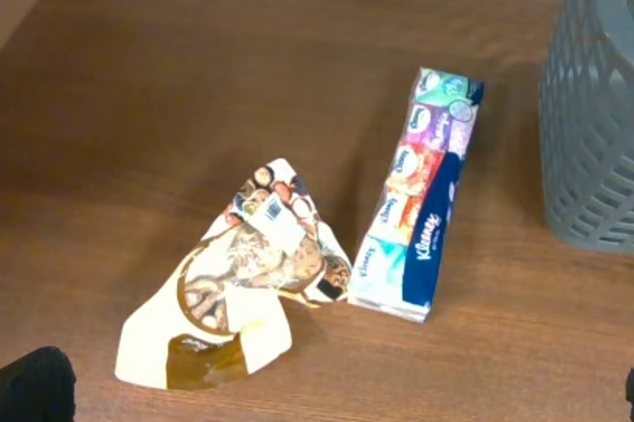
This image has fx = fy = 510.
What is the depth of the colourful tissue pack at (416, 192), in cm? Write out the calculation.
Physical size ≈ 6.7 cm
Edge pixels: (383, 184), (453, 202)
Size in the image = √((453 - 383)² + (202 - 184)²) = 72 px
Depth = focal length · physical size / size in the image = 510 · 6.7 / 72 = 47.5 cm
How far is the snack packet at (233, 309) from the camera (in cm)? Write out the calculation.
Physical size ≈ 19.3 cm
Edge pixels: (165, 389), (316, 214)
Size in the image = √((316 - 165)² + (389 - 214)²) = 231 px
Depth = focal length · physical size / size in the image = 510 · 19.3 / 231 = 42.6 cm
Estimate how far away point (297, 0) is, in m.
0.684
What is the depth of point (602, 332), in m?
0.468
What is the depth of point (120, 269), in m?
0.497
